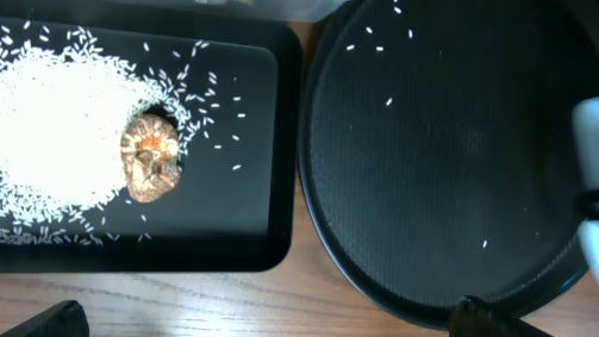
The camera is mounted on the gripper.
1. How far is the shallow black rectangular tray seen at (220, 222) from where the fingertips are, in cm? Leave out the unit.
23.1
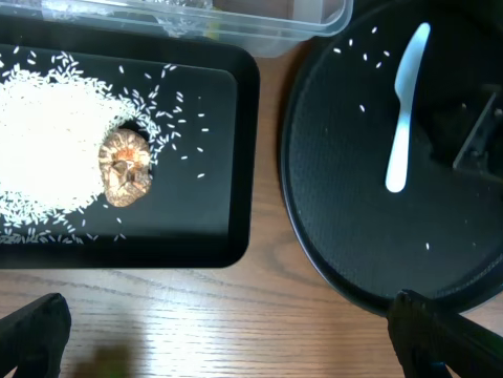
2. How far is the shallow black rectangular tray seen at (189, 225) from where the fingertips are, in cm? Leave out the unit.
23.1
